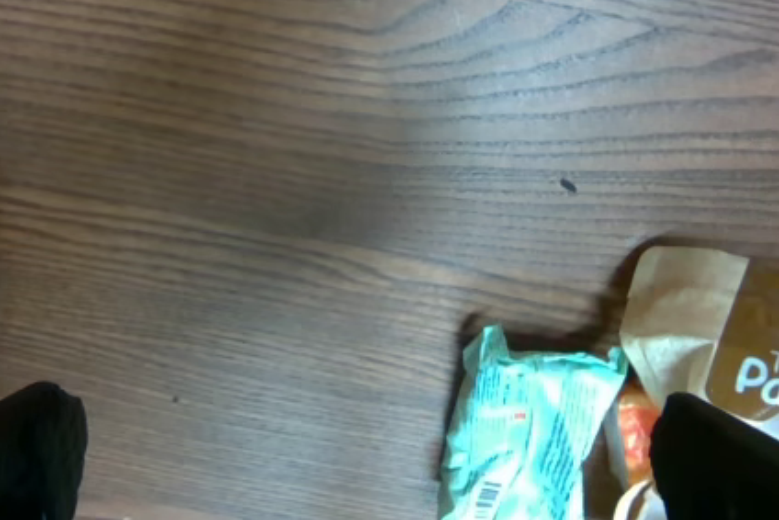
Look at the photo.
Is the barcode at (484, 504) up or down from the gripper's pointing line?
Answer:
down
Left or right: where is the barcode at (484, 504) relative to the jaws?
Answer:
right
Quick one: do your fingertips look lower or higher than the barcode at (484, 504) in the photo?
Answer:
higher
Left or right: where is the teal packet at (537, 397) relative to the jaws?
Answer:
right
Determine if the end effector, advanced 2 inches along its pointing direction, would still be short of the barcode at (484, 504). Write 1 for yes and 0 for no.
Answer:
1
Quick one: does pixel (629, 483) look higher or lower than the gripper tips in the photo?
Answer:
lower
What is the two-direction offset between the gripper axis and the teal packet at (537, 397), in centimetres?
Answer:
7.8 centimetres right, 12.0 centimetres down
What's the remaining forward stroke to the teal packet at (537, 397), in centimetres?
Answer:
13.0 centimetres
